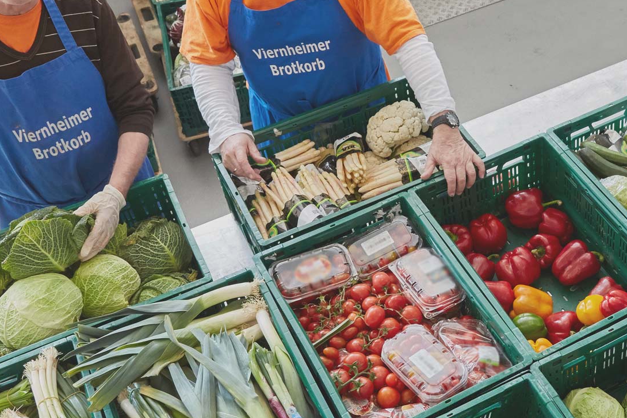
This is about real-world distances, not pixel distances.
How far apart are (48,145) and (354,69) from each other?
1219mm

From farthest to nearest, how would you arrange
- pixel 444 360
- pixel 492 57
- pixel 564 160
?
1. pixel 492 57
2. pixel 564 160
3. pixel 444 360

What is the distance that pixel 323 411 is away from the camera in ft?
7.89

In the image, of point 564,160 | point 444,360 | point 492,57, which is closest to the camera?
point 444,360

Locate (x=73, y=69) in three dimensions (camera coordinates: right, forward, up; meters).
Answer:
(-0.87, 3.17, 0.51)

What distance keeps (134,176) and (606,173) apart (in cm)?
176

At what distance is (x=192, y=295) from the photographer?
2830 millimetres

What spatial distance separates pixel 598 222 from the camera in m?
2.95

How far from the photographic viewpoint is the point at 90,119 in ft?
10.8

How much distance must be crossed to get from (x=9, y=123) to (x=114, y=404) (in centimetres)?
121

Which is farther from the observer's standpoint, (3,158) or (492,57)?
(492,57)

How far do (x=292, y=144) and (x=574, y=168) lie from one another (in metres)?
1.10

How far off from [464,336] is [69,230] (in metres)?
1.35

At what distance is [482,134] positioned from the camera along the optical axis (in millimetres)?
3549

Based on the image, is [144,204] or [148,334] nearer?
[148,334]

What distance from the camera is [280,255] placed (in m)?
2.92

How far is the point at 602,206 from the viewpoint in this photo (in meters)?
2.86

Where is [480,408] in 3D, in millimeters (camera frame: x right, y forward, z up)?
(475, 2412, -569)

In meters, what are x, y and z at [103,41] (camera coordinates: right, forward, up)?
(-0.77, 3.20, 0.62)

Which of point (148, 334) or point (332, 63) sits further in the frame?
point (332, 63)

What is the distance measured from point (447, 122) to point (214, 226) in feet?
3.44

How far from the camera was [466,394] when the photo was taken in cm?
242

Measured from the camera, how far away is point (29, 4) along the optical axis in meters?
3.00
